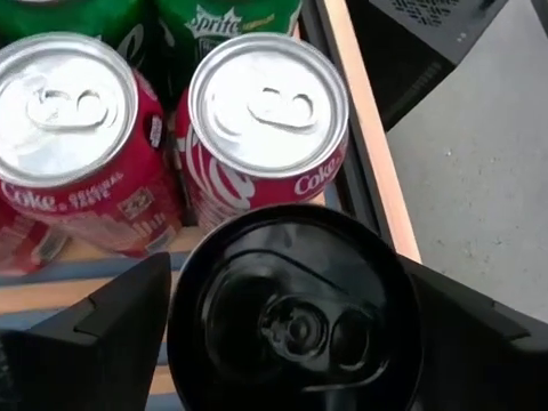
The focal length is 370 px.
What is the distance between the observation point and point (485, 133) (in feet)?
4.219

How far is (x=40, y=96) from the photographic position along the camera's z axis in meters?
0.113

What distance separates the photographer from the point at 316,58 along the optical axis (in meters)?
0.134

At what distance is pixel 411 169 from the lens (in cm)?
121.0

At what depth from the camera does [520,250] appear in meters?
1.191

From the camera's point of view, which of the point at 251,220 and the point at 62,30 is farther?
the point at 62,30

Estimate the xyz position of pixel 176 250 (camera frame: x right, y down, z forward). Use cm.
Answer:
(-6.1, 2.8, 22.6)

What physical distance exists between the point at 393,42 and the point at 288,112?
639 mm

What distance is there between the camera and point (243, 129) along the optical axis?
0.122 m

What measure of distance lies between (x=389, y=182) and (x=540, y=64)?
150.8cm

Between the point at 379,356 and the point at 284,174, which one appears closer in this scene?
the point at 379,356

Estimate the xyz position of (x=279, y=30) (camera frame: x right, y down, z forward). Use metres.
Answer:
(0.002, -0.071, 0.152)

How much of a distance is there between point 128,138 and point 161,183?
0.031m

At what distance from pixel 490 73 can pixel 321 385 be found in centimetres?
155.6

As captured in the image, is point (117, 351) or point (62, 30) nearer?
point (117, 351)

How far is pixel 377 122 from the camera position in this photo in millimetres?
271

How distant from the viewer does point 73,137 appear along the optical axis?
11.1 centimetres

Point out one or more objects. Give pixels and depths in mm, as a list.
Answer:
- black can (292, 314): 77 mm
- red Coke cans (264, 126): 124 mm
